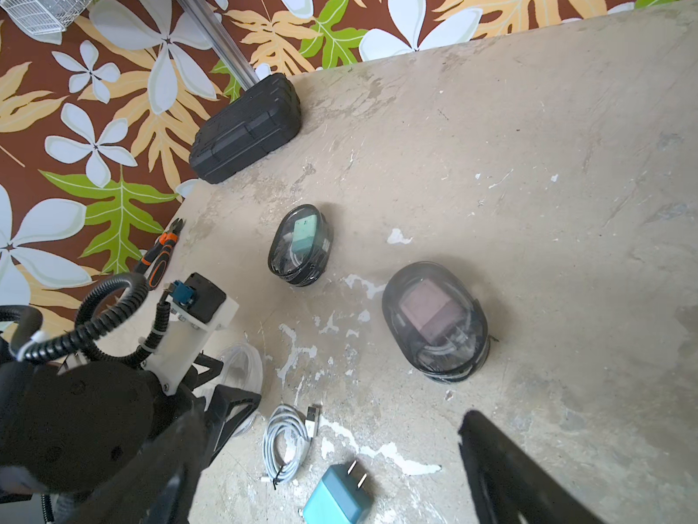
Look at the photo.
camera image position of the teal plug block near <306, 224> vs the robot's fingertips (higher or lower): higher
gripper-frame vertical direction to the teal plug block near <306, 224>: down
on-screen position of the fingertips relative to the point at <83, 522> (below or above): above
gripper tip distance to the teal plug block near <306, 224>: 32 centimetres
